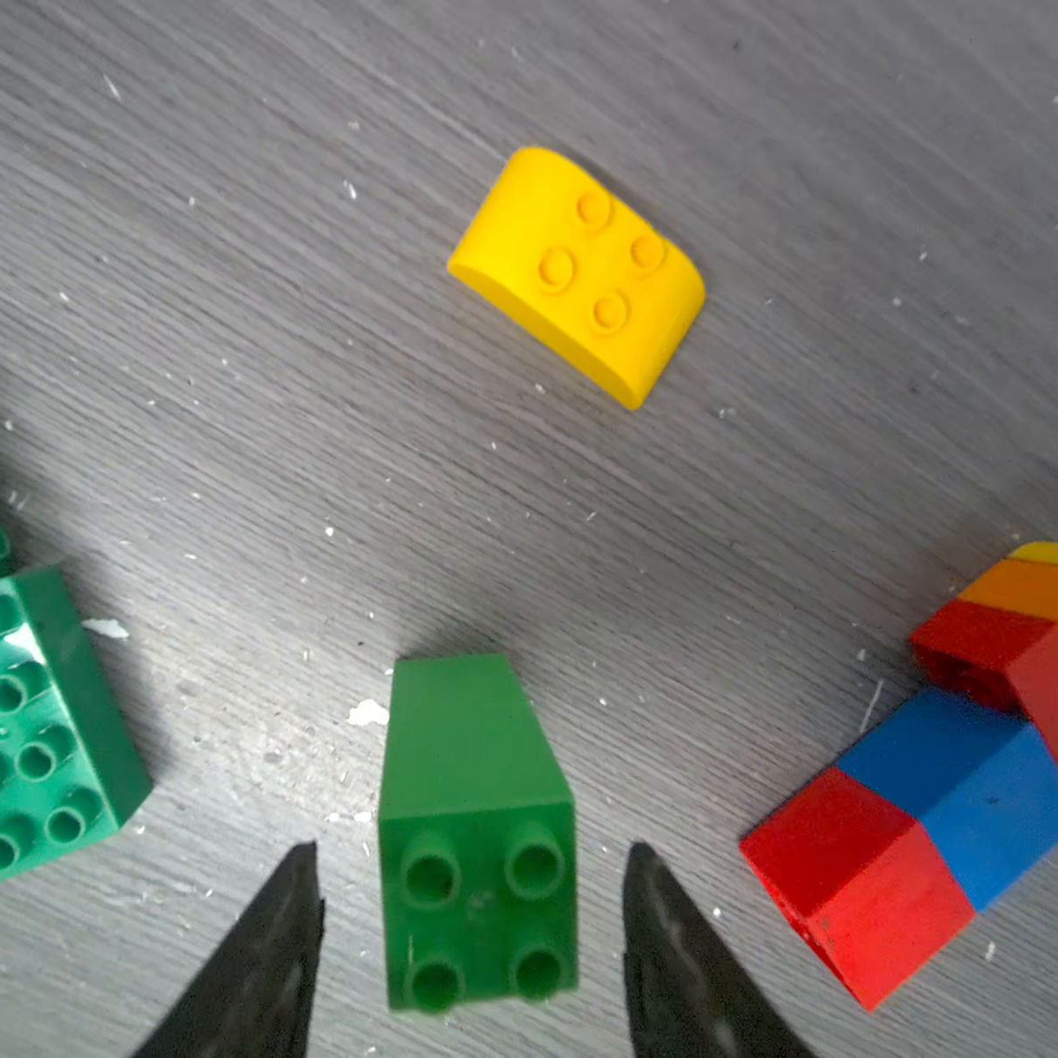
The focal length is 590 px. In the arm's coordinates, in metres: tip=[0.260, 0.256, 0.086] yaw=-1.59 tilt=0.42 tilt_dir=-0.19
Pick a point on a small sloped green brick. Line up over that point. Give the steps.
Small sloped green brick: pixel (479, 826)
Spot straight below the gripper: (488, 871)
Error right in the image: about -0.001 m
Error up in the image: about 0.010 m
Image right, in the arm's axes = (cos(yaw), sin(yaw)) = (cos(-1.59), sin(-1.59)) = (-0.019, -1.000)
Image up, in the arm's axes = (-sin(yaw), cos(yaw)) = (1.000, -0.019)
Move = error right * image right + error up * image up = -0.001 * (-0.019, -1.000) + 0.010 * (1.000, -0.019) = (0.010, 0.001) m
Goal = tip + move = (0.260, 0.256) + (0.010, 0.001) = (0.270, 0.257) m
Length of the move = sqrt(0.010^2 + 0.001^2) = 0.010 m
Already lined up (within 0.02 m)? 0.010 < 0.02, so yes
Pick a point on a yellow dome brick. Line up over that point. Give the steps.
Yellow dome brick: pixel (576, 275)
Spot straight below the gripper: (488, 871)
Error right in the image: about 0.025 m
Error up in the image: about 0.105 m
Image right, in the arm's axes = (cos(yaw), sin(yaw)) = (cos(-1.59), sin(-1.59)) = (-0.019, -1.000)
Image up, in the arm's axes = (-sin(yaw), cos(yaw)) = (1.000, -0.019)
Move = error right * image right + error up * image up = 0.025 * (-0.019, -1.000) + 0.105 * (1.000, -0.019) = (0.105, -0.027) m
Goal = tip + move = (0.260, 0.256) + (0.105, -0.027) = (0.365, 0.229) m
Length of the move = sqrt(0.105^2 + (-0.027)^2) = 0.108 m
Already lined up (within 0.02 m)? 0.108 >= 0.02, so no
